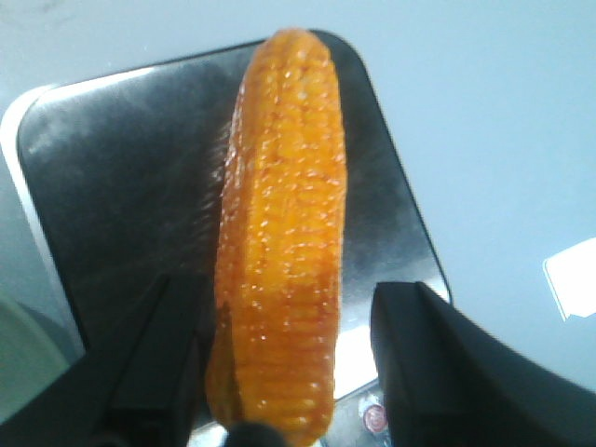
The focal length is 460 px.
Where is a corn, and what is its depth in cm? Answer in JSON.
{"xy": [277, 265], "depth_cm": 12.9}
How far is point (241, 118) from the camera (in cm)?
14.7
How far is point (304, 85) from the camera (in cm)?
14.5
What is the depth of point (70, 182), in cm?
15.4
